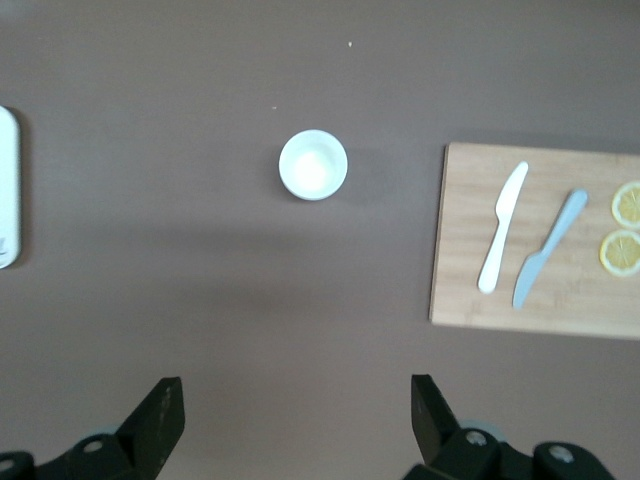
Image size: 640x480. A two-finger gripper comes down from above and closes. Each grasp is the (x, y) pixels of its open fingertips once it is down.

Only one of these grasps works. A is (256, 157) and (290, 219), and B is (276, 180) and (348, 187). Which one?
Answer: B

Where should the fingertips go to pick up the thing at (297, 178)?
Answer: [[280, 181], [348, 156]]

